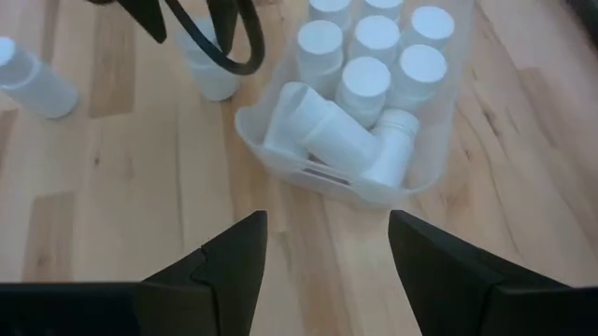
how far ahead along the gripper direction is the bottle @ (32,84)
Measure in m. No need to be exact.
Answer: 0.17 m from the fingertips.
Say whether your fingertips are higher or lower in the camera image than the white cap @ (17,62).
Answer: The fingertips are lower in the camera image.
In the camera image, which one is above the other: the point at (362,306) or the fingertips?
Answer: In the camera image, the fingertips are above the point at (362,306).
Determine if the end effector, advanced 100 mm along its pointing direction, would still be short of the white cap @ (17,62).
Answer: Yes.
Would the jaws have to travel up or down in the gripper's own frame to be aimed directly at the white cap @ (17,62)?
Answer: Go up.
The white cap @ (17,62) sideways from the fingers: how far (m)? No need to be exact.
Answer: 0.24 m to the left or so.
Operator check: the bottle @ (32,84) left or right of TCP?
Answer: Left!
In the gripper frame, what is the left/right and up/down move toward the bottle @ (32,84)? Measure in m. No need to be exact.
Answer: You'd move 0.24 m to the left and 0.03 m up.
